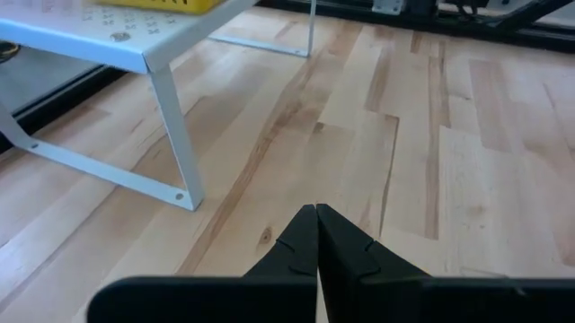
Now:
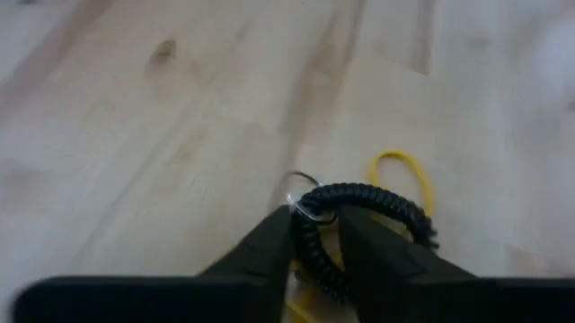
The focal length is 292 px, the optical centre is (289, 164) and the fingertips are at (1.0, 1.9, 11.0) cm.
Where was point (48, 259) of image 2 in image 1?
out of view
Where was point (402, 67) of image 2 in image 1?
[418, 235]
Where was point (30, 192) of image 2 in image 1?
out of view
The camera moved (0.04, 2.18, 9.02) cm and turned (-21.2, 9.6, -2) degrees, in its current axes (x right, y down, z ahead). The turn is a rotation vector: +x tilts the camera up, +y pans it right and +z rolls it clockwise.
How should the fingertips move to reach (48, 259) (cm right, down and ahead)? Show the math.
In image 1: out of view, so can't triangulate
Depth ≈ 9.3 cm
Right of the camera ≈ -7.8 cm
Down from the camera ≈ 3.1 cm
Offset = (right, down, depth) − fingertips = (-7.8, 3.1, 9.3) − (1.0, 1.9, 11.0) = (-8.8, 1.2, -1.7) cm
Is that point where the fingertips would close? no
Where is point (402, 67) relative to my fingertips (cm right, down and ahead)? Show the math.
In image 1: (418, 235)
Lens distortion: small
With the camera's turn undone = (418, 235) rotated by (21.2, -9.6, 2) degrees = (360, 128)
Shift in y = 128 − 67 = 61 px
Pixels from centre = 128 − 164 = -36 px
Depth = (focal length × move down − pixels from centre × move ahead) ÷ shift = (292 × 2.18 − (-36) × 9.02) ÷ 61 = (636.56 − (-324.72)) ÷ 61 = 961.28 ÷ 61 = 15.8 cm
Right of the camera = (x − centre x) × depth ÷ focal length = (402 − 289) × 15.8 ÷ 292 = 6.1 cm
Down from the camera = (y − centre y) × depth ÷ focal length = (67 − 164) × 15.8 ÷ 292 = -5.2 cm
Offset = (right, down, depth) − fingertips = (6.1, -5.2, 15.8) − (1.0, 1.9, 11.0) = (5.1, -7.1, 4.8) cm
Is that point where the fingertips would close? no
